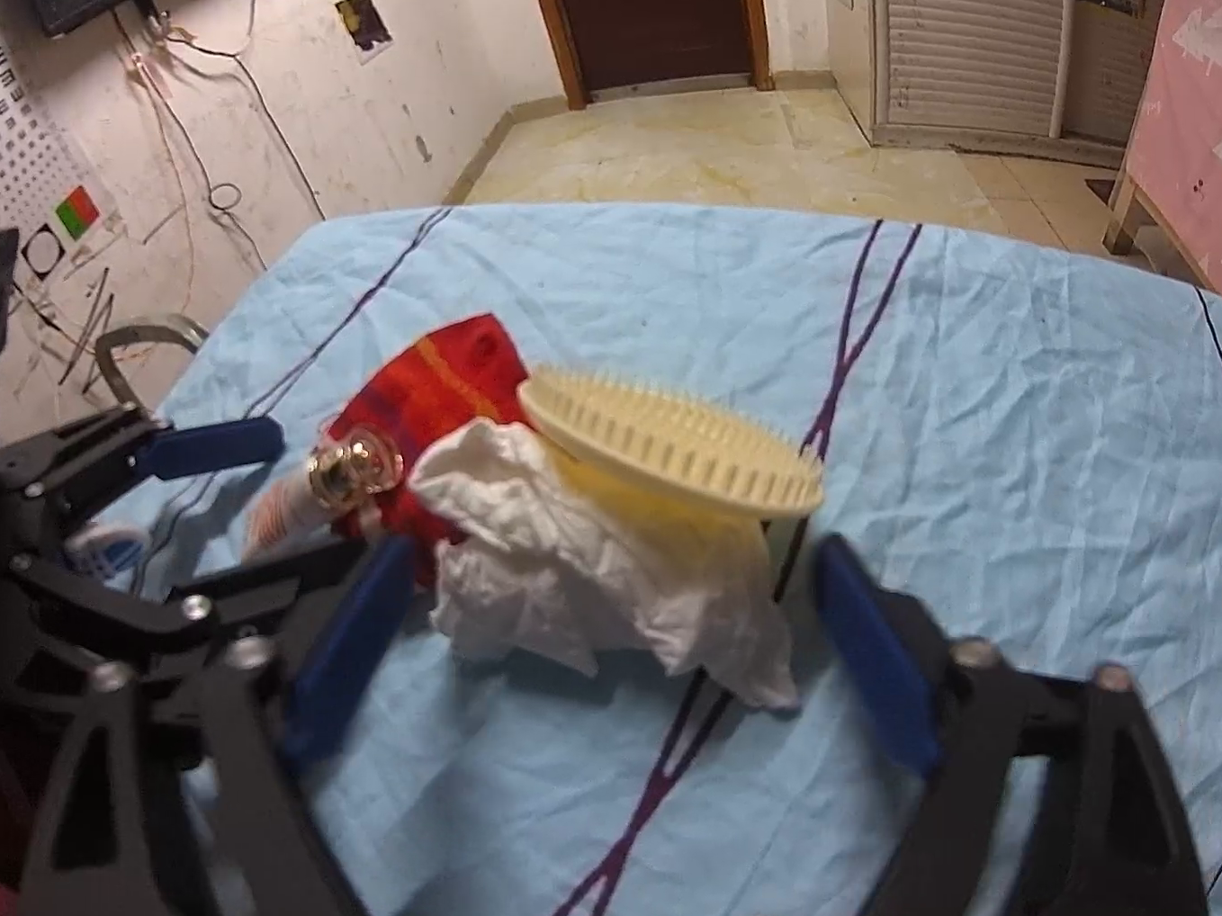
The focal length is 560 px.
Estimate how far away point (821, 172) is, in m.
1.57
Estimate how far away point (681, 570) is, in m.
0.10
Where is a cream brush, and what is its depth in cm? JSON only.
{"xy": [675, 452], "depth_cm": 10.4}
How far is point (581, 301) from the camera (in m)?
0.20
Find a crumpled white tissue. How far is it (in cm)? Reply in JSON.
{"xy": [594, 578], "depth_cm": 10.3}
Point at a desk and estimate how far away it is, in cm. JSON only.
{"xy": [1008, 461], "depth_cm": 12.4}
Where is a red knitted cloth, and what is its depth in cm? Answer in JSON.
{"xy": [441, 389], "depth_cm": 15.6}
